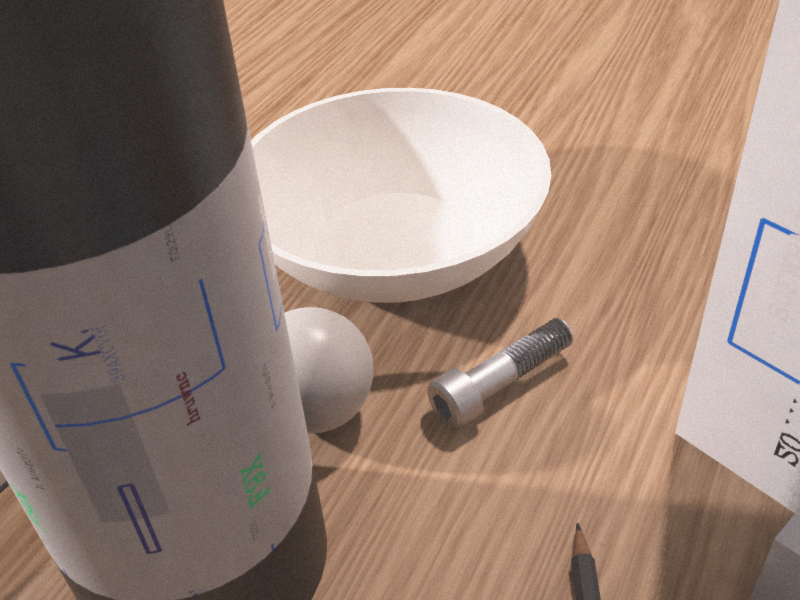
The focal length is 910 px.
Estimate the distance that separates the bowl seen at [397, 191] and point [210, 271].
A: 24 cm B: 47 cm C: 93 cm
A
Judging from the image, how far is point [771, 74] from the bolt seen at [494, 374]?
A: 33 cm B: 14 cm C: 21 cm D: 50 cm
B
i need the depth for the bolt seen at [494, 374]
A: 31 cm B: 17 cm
A
